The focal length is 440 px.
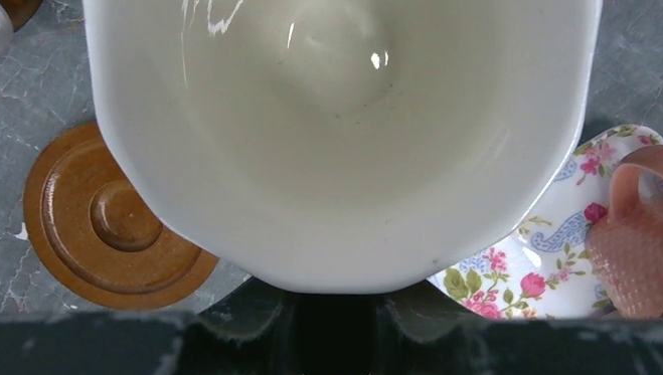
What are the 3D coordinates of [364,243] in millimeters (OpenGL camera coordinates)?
(7, -11, -87)

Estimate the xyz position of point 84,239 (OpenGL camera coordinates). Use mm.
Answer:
(-137, -29, -243)

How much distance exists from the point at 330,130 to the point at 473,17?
1.61 inches

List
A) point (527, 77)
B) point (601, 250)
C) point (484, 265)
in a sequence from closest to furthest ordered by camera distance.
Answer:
point (527, 77) < point (601, 250) < point (484, 265)

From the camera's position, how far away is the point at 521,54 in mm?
78

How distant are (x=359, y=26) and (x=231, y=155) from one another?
48mm

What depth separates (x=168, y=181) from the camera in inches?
3.29

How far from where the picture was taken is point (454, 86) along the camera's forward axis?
92 millimetres

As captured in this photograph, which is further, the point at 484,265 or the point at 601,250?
the point at 484,265

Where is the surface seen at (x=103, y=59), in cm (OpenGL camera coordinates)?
(-3.9, 2.2, -7.4)

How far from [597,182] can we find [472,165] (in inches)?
7.74

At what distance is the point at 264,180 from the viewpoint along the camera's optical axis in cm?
9.2

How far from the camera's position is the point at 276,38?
107mm

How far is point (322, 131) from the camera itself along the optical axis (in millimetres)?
107

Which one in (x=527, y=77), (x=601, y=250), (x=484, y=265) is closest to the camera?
(x=527, y=77)

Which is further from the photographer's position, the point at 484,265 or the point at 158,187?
the point at 484,265

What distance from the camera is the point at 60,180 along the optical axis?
9.19 inches

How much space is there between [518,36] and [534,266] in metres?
0.21

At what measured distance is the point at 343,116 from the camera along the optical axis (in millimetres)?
111

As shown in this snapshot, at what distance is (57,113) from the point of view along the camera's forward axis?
235 millimetres

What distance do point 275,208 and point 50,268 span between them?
8.53 inches

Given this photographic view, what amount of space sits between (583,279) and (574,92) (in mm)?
221

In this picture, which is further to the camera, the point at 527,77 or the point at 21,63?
the point at 21,63
